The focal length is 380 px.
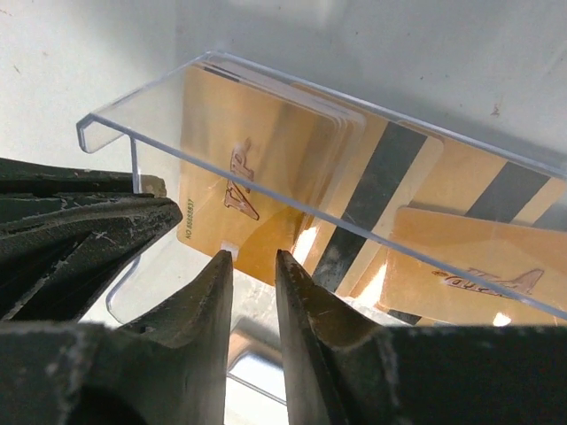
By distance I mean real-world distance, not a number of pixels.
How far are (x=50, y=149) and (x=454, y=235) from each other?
0.659ft

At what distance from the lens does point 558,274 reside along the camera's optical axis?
0.136 m

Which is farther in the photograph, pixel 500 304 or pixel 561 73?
pixel 500 304

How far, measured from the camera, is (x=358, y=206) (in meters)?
0.139

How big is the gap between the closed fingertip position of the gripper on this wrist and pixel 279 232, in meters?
0.014

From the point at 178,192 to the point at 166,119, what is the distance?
0.045 metres

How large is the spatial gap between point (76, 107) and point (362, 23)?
135mm

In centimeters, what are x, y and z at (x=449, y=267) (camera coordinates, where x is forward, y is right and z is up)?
(14.2, 6.0, -2.0)

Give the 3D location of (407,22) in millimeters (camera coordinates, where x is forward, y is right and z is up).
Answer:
(111, 35, 54)

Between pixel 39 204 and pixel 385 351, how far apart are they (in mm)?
105

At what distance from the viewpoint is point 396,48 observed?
0.116m

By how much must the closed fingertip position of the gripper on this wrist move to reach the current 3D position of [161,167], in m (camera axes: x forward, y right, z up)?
(0.023, -0.044, 0.038)

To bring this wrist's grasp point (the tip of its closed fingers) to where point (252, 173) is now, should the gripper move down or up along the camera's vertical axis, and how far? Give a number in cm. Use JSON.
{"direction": "up", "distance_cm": 3.1}

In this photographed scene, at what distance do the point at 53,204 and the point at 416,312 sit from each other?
0.144 m

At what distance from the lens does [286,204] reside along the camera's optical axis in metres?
0.141

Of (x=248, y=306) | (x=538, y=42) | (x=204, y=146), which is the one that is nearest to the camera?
(x=538, y=42)

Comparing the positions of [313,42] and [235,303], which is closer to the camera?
[313,42]

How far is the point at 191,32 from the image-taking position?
0.437 ft

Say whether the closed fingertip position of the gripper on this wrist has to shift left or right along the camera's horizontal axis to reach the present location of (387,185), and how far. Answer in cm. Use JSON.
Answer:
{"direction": "right", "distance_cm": 4.7}

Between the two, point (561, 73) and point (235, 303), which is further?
point (235, 303)

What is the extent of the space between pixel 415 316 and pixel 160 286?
0.507ft

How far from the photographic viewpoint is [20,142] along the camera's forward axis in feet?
0.669

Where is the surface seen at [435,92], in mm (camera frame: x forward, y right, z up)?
(120, 46, 37)

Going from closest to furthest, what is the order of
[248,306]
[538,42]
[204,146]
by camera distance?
1. [538,42]
2. [204,146]
3. [248,306]

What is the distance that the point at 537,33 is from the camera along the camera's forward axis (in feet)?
0.341

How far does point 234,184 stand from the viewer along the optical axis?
0.467ft

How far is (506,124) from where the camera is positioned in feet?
0.391
